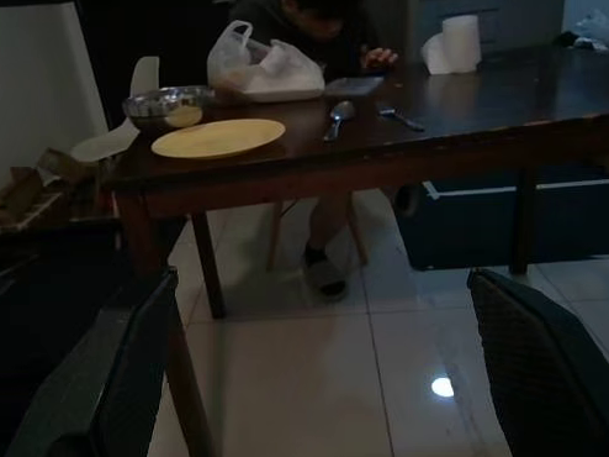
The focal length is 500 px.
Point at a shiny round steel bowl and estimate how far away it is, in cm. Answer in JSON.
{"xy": [157, 113], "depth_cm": 85.9}
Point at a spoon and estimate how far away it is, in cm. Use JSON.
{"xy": [343, 113], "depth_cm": 84.1}
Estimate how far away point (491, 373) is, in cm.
10.1
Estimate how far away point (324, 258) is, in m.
1.551
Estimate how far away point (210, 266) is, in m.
1.410
